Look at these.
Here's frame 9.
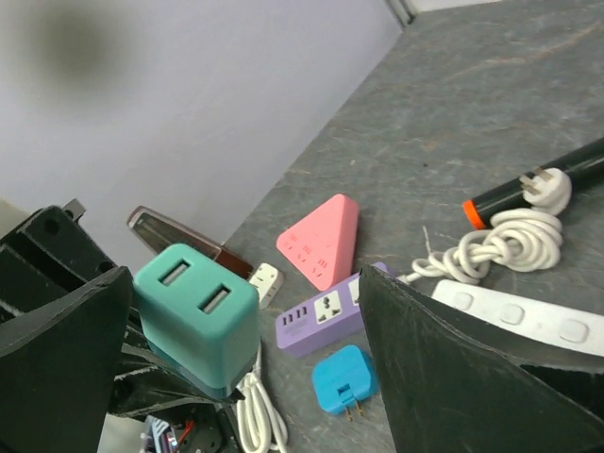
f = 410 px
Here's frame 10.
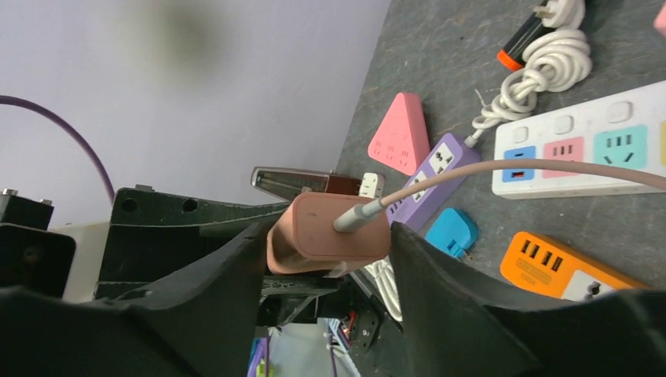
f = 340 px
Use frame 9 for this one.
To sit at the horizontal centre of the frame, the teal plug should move right.
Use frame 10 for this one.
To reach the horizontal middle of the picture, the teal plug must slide left.
